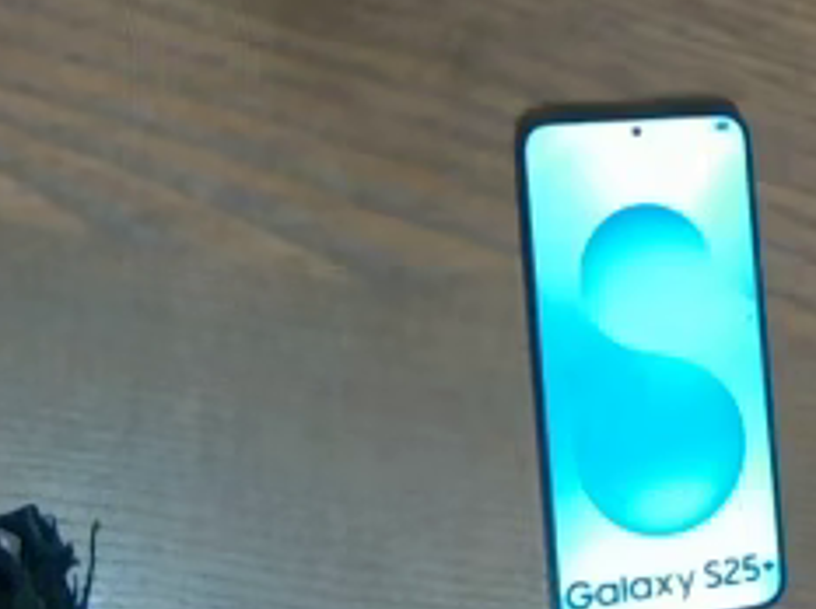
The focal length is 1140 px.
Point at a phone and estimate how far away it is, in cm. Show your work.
Pixel: (635, 173)
Opposite edges: (532, 374), (766, 356)
Span in the image = sqrt((766 - 532)**2 + (374 - 356)**2) = 235 px
Real span ~ 7.6 cm
Distance from the camera = focal length * real span / span in the image = 1140 * 7.6 / 235 = 36.9 cm
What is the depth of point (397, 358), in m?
0.340
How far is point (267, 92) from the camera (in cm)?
33.4
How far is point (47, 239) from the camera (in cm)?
31.5
